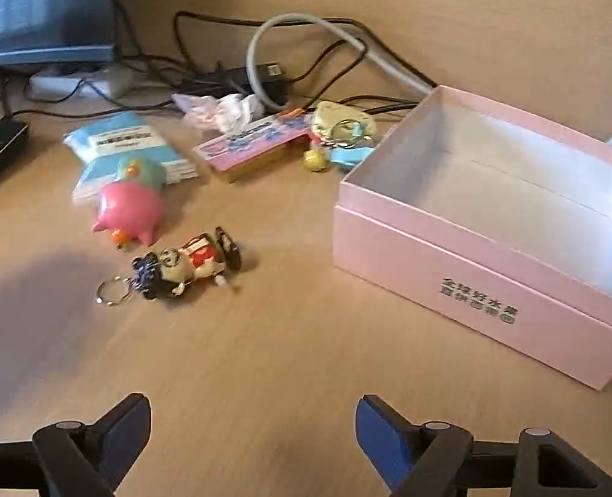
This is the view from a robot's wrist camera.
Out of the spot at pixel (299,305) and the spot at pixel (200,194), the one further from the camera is the spot at pixel (200,194).
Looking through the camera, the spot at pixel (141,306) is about 28.9 cm away.
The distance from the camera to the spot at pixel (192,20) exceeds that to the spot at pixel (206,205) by 13.3 cm.
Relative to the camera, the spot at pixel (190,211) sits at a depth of 36.1 cm.
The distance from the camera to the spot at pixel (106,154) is 35.1 cm.
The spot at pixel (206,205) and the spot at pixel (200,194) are 1.8 cm apart.
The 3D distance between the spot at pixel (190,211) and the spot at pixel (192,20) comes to 28.7 cm.
